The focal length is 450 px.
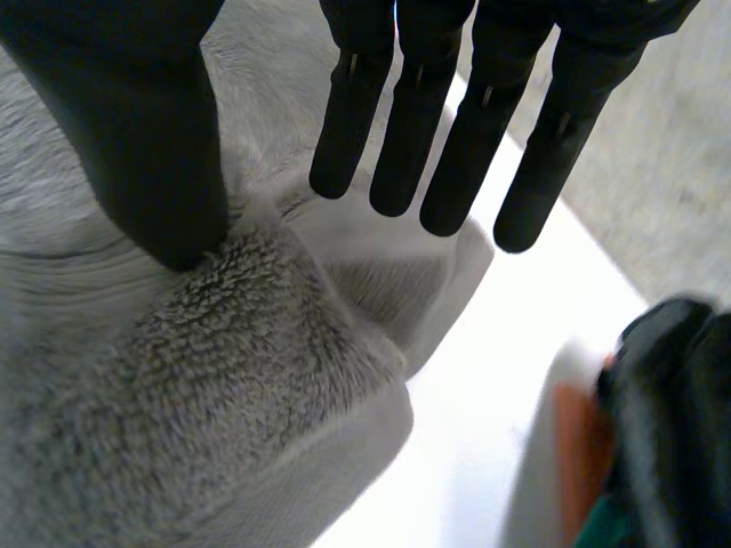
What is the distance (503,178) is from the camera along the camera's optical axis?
20.14 inches

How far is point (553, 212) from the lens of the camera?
0.573m

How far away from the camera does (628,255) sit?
1.804 feet

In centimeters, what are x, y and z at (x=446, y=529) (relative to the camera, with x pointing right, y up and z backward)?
(3.9, -12.0, -20.7)

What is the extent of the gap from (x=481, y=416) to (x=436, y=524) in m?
0.076

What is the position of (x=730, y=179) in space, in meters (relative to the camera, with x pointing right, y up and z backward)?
(0.392, 0.096, -0.473)

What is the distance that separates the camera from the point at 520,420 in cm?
28.5

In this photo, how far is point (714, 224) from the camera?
0.493 m

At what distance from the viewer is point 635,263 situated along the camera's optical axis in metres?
0.549

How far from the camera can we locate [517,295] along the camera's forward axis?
1.236ft

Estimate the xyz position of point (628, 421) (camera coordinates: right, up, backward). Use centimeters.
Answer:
(13.1, -7.4, -21.8)

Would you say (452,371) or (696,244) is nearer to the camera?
(452,371)

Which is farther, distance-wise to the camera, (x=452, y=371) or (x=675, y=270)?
(x=675, y=270)

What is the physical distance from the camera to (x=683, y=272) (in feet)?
1.719

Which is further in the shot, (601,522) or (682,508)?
(601,522)

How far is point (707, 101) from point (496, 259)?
30.4cm

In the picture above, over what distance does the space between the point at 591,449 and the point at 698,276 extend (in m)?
0.355

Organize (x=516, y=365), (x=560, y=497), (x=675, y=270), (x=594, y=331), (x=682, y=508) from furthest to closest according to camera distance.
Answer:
(x=675, y=270) → (x=594, y=331) → (x=516, y=365) → (x=560, y=497) → (x=682, y=508)

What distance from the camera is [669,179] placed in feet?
1.647

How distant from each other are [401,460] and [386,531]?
33 mm

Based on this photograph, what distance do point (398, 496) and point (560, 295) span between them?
0.991 ft

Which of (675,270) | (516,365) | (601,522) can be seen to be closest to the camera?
(601,522)

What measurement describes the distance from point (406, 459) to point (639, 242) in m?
0.468
